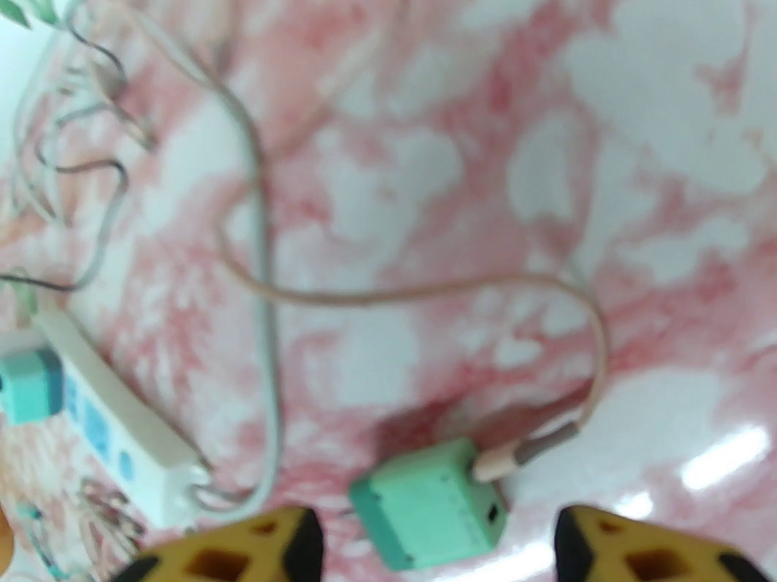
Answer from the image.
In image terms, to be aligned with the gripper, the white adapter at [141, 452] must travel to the right.
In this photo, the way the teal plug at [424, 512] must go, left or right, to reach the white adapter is left.
